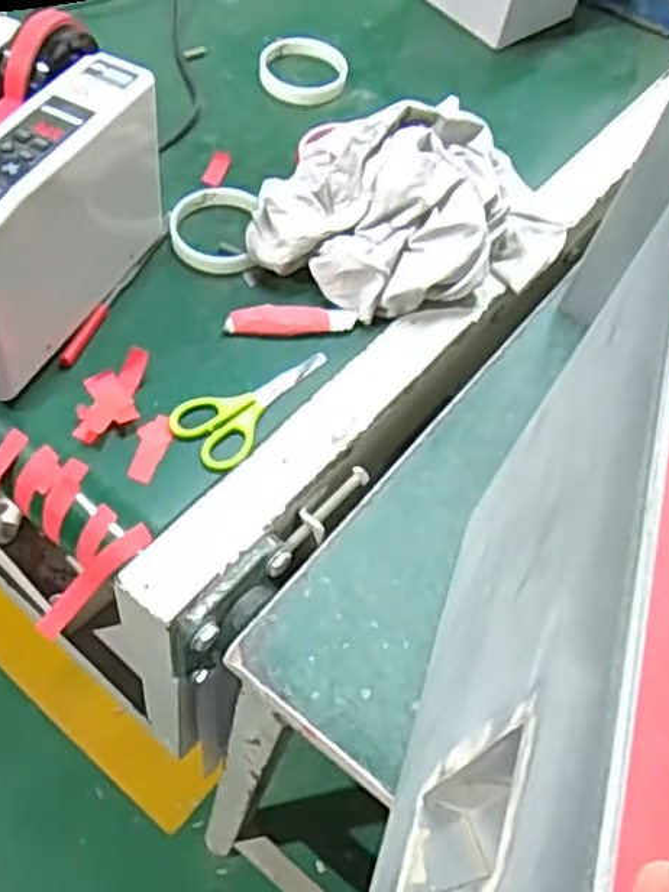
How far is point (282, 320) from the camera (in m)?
0.664
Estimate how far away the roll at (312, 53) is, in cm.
84.9
